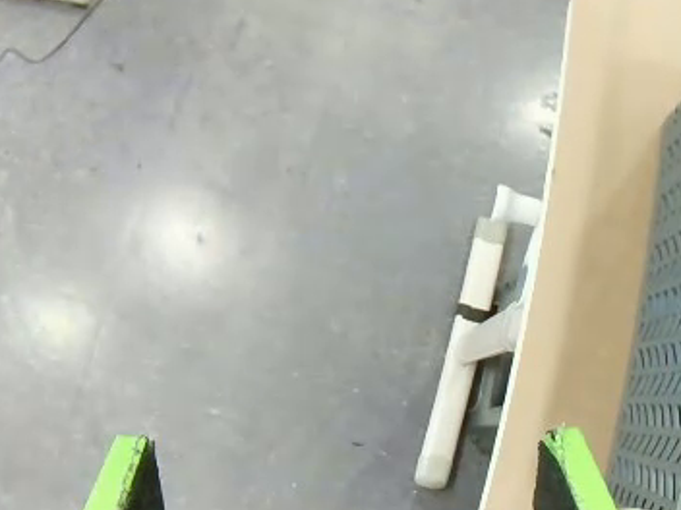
- What is the distance between the camera and the spot at (144, 379)? Answer in meters.
- About 1.29 m from the camera.
- What is the Euclidean distance between the spot at (287, 62) and the spot at (33, 445)? Answer in meters.
- I'd say 0.92 m.
- Camera-to-spot at (262, 105) range? Answer in meters.
- The camera is 1.37 m from the spot at (262, 105).
- What's the camera depth reading for the spot at (33, 445)? Answer in meters.
- Roughly 1.27 m from the viewpoint.
- What's the z-distance of the spot at (511, 275) from the camera? Answer in meters.
- Depth: 1.27 m.
